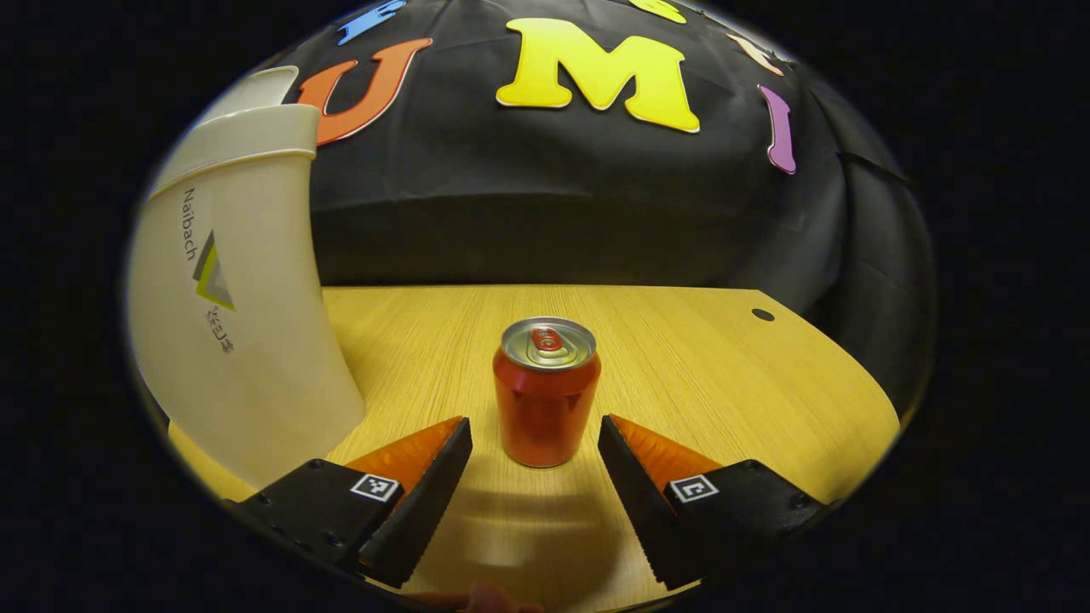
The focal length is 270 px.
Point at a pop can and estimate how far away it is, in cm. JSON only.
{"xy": [547, 364], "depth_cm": 13.0}
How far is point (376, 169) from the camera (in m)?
0.308
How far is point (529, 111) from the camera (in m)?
0.294
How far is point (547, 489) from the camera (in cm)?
15.3
